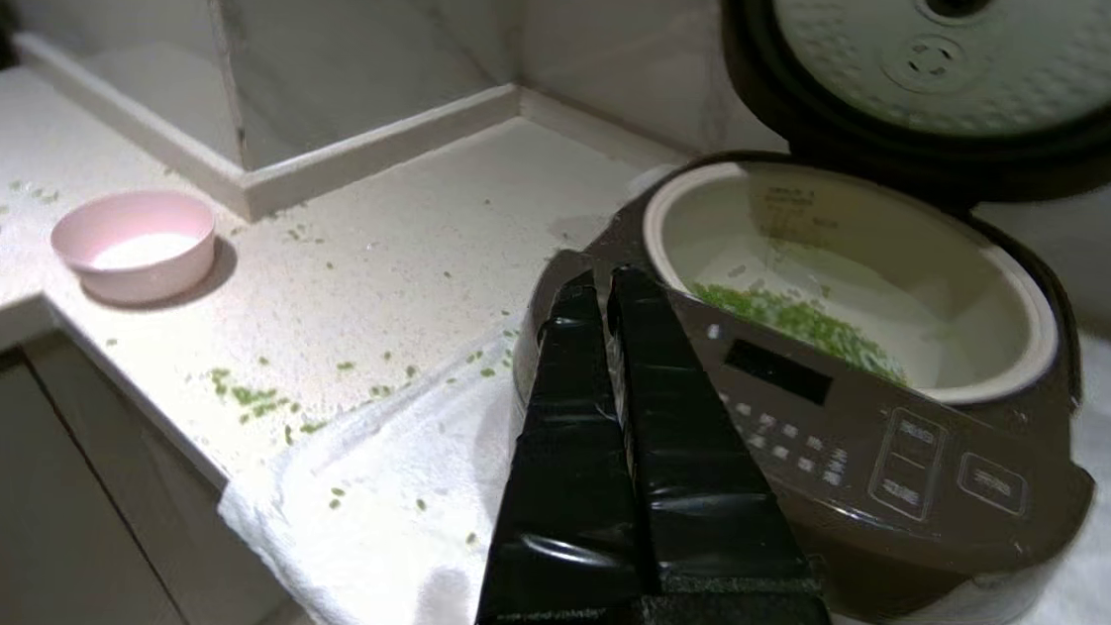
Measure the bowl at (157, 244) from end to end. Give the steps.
Real size ≈ 11.9 cm
Opposite edges: (60, 257), (213, 237)
Size in the image = √((213 − 60)² + (257 − 237)²) = 154 px
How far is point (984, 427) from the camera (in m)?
0.249
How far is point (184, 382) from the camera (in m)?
0.471
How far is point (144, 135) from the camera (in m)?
0.686
